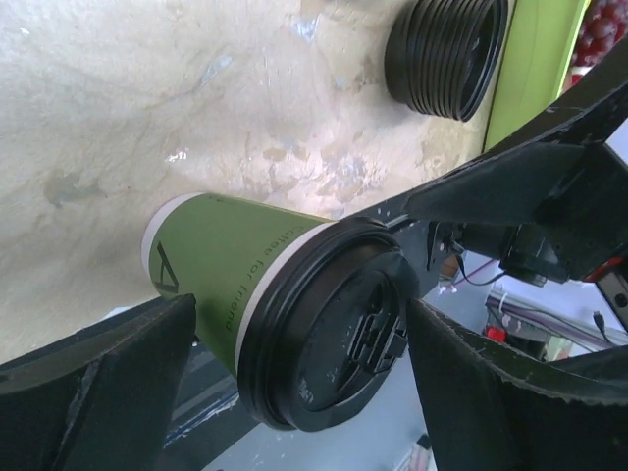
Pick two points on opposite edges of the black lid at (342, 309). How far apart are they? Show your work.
Actual span ≈ 8.4 cm
Edge pixels: (265, 421), (393, 236)
Span in the image = √((393 − 265)² + (421 − 236)²) = 225 px
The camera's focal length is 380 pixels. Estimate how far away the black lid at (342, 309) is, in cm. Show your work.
Distance from the camera = focal length × actual span ÷ span in the image = 380 × 8.4 ÷ 225 = 14.2 cm
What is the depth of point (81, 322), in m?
0.185
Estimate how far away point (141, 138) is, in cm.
17.9
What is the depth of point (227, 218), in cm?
16.8
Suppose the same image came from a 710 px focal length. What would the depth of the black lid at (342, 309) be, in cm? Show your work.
Distance from the camera = focal length × actual span ÷ span in the image = 710 × 8.4 ÷ 225 = 26.5 cm
